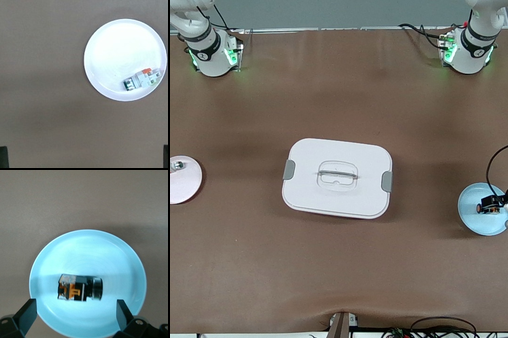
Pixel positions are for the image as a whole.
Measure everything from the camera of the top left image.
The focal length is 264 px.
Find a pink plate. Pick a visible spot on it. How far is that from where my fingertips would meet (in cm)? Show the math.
Where the fingertips would meet: at (86, 150), depth ≈ 16.4 cm
Pink plate: at (111, 50), depth ≈ 59.7 cm
Ahead = object depth - fingertip depth = 59.7 - 16.4 = 43.3 cm
Right of the fingertips ≈ 3.0 cm
Down from the fingertips ≈ -7.1 cm
Total distance = sqrt(ahead^2 + right^2 + down^2) = sqrt(43.3^2 + 3.0^2 + (-7.1)^2) = 44.0 cm
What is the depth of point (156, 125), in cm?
61.6
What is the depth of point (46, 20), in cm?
59.8
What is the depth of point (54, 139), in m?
0.626
